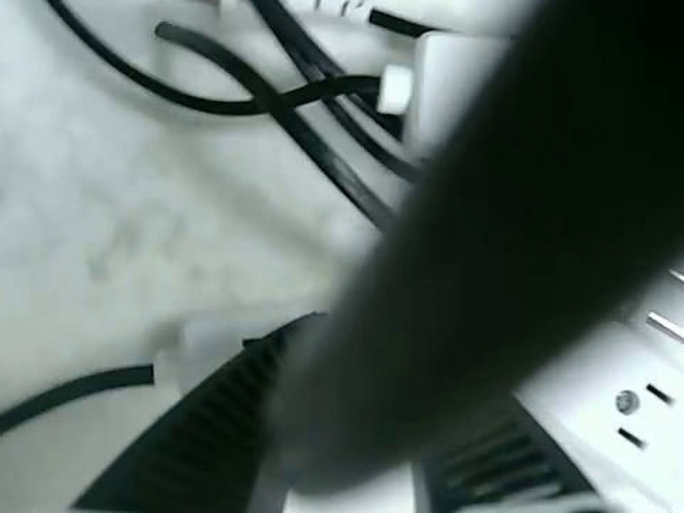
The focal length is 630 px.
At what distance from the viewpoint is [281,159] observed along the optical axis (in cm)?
16.8

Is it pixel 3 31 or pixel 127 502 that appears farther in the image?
pixel 3 31

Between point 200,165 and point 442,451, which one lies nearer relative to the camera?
point 442,451

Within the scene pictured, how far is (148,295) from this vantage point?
16.8 cm

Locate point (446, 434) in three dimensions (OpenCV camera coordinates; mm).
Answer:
(17, 28, 100)

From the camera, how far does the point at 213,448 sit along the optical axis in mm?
95

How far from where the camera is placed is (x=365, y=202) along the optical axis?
161 millimetres

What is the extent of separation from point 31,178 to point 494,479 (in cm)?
13.9

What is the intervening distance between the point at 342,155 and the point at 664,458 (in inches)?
4.29

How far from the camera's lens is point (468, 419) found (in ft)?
0.336

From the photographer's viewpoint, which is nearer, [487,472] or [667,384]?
[487,472]

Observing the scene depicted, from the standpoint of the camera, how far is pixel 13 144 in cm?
17.0

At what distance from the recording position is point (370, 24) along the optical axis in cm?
16.6

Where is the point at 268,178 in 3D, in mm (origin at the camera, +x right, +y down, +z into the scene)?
(-19, -21, 168)

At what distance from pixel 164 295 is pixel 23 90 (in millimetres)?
64

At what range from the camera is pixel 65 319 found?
168mm

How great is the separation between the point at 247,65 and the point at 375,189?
0.145ft
